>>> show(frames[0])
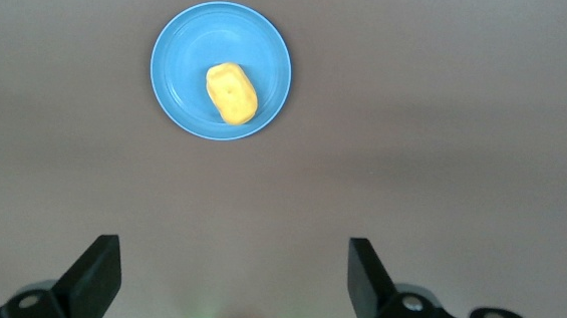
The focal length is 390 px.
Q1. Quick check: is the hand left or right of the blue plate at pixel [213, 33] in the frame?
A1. right

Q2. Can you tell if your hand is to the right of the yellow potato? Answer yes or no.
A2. yes

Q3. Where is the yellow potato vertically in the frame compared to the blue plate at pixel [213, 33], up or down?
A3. down

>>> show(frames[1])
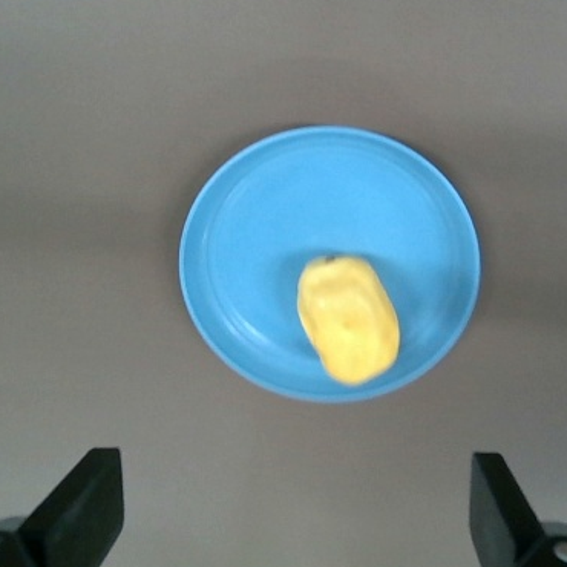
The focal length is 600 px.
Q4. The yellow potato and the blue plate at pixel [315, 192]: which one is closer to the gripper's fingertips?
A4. the yellow potato

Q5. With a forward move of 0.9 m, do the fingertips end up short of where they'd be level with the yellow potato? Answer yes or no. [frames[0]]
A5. no

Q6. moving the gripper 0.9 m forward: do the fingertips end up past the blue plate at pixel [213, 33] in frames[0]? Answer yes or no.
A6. yes

